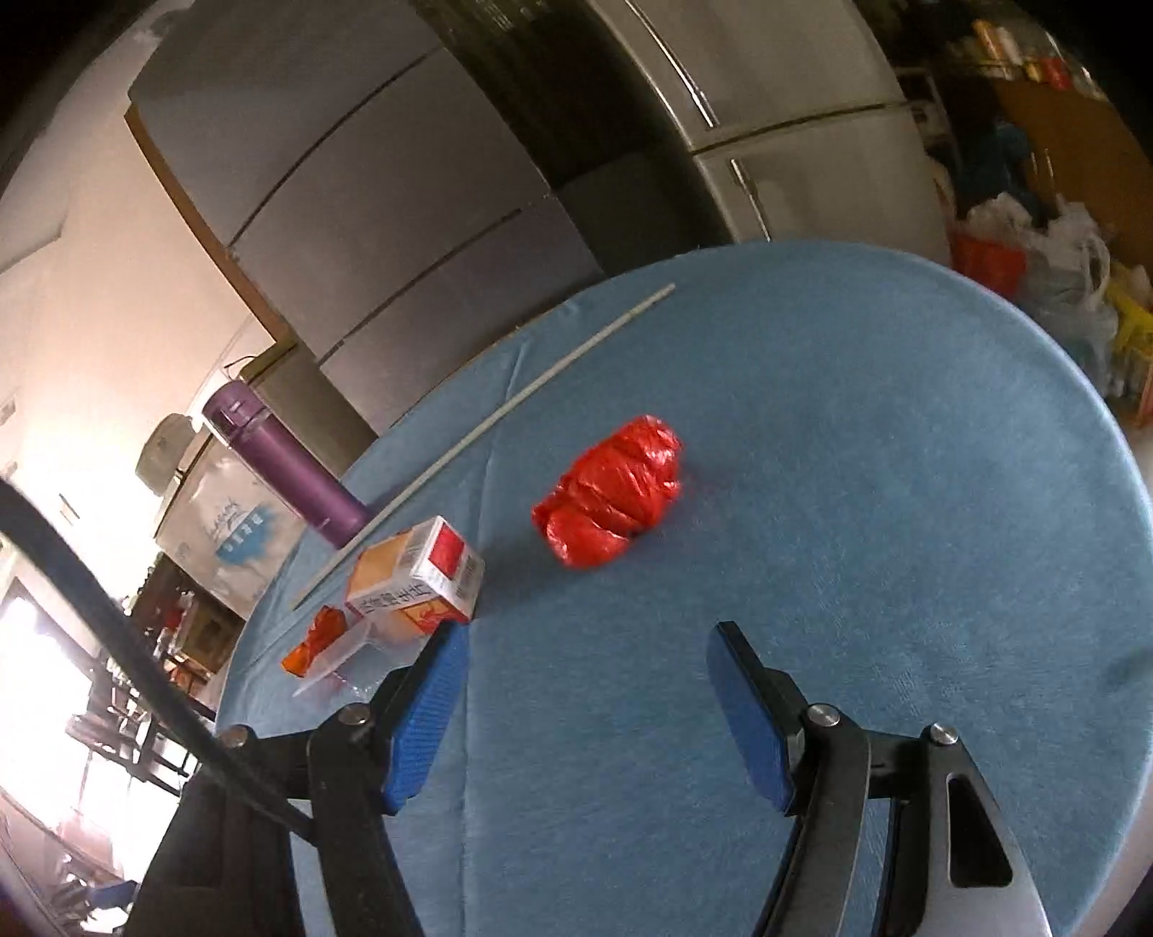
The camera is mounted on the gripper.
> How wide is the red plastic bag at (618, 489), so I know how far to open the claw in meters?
Probably around 0.046 m.
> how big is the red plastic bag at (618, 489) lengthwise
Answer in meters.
0.081 m.
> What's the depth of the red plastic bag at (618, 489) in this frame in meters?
Around 0.202 m.
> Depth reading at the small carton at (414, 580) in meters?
The camera is 0.226 m from the small carton at (414, 580).
